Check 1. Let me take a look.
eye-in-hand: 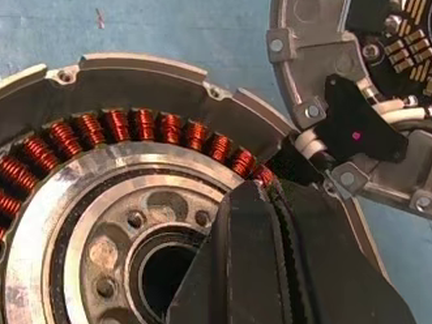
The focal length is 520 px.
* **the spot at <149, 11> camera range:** 16.7 cm
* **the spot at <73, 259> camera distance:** 8.9 cm
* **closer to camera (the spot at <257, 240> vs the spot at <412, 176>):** the spot at <257, 240>
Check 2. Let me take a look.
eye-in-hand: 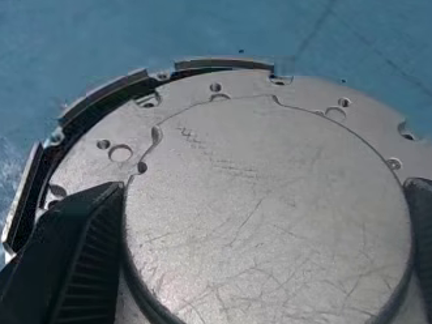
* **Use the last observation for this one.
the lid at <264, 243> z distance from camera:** 9.3 cm
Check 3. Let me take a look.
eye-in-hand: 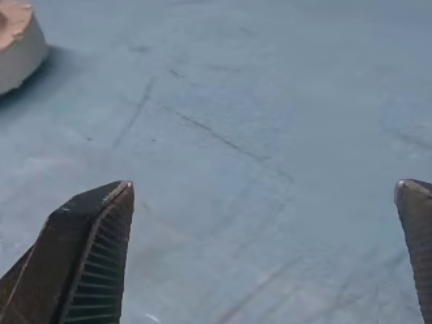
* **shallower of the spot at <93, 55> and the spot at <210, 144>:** the spot at <210, 144>
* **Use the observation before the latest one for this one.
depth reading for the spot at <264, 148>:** 10.6 cm
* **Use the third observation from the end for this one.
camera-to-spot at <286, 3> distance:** 11.7 cm
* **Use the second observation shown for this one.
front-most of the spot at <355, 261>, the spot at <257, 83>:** the spot at <355, 261>
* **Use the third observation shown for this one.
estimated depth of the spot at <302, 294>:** 20.1 cm
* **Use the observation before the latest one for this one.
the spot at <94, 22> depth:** 20.8 cm
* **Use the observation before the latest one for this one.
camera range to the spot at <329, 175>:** 10.2 cm
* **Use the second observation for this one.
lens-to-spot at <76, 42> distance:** 20.1 cm
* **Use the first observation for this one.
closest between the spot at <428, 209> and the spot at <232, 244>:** the spot at <232, 244>
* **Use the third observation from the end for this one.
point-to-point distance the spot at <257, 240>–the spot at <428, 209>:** 5.8 cm
